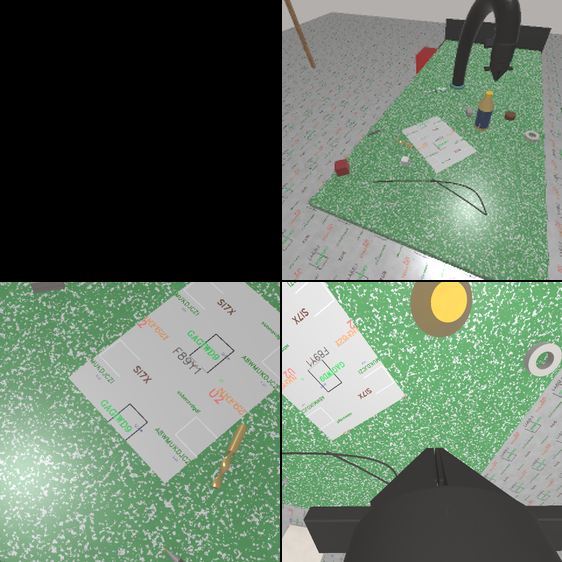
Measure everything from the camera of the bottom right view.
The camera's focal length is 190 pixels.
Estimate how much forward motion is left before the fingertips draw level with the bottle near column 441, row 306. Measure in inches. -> 3.8 inches
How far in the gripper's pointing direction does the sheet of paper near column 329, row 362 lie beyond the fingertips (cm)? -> 28.4 centimetres
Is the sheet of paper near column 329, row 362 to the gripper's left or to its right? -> left
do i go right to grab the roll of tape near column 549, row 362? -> yes
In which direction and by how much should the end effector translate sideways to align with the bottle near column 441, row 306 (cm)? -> right 1.1 centimetres
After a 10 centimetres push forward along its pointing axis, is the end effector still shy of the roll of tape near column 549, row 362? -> yes
